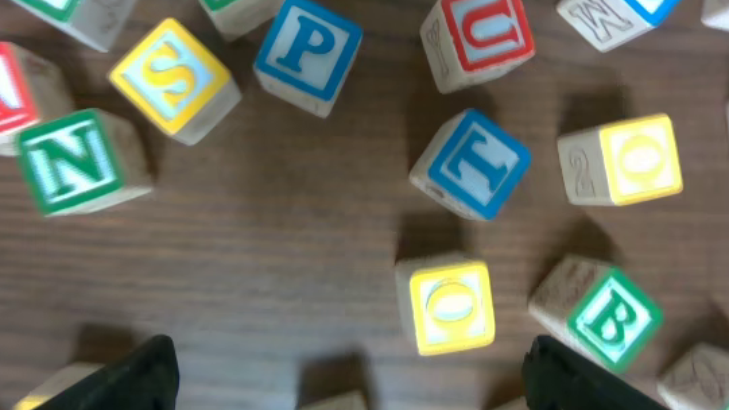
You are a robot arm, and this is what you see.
If objects were handed over in order from the top of the image to the bottom, which of the green block located at (616, 320) or the blue-bordered cube located at (307, 53) would be handed over last?
Answer: the green block
Suppose a toss meant for the blue-bordered cube located at (307, 53) hit the yellow block located at (170, 76) instead. Did it go wide to the left or right of the target, as seen by the camera?
Answer: left
Sweeping across the picture rightward, which of the blue-bordered cube located at (307, 53) or the yellow block located at (170, 76) gets touched first?
Answer: the yellow block
A card covers exactly one half of the image, left or right. Which half must it be if the green block located at (616, 320) is showing?
Answer: left
